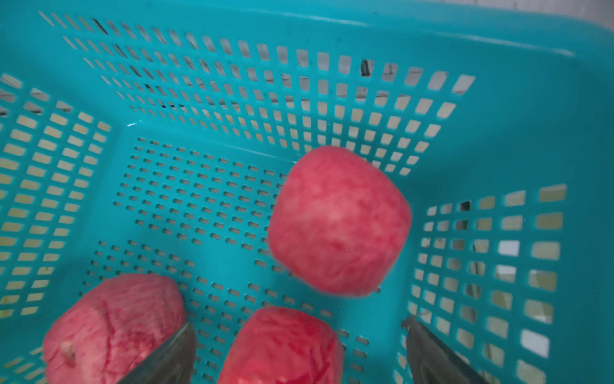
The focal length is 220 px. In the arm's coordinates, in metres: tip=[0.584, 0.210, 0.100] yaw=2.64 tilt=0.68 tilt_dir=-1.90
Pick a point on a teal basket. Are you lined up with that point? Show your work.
Teal basket: pixel (499, 116)
Spot straight below the gripper: (318, 292)
Offset right in the image: about 0.092 m
Offset up in the image: about 0.089 m
Image right, in the arm's axes = (cos(yaw), sin(yaw)) = (cos(2.64), sin(2.64)) = (-0.877, 0.481)
Image up, in the arm's axes = (-sin(yaw), cos(yaw)) = (-0.481, -0.877)
Move = offset right * image right + offset up * image up = 0.092 * (-0.877, 0.481) + 0.089 * (-0.481, -0.877) = (-0.123, -0.034) m
New position = tip + move = (0.584, 0.210) + (-0.123, -0.034) = (0.461, 0.176) m
Distance to move = sqrt((-0.123)^2 + (-0.034)^2) = 0.128 m
Lined up (within 0.02 m)? 0.128 >= 0.02, so no
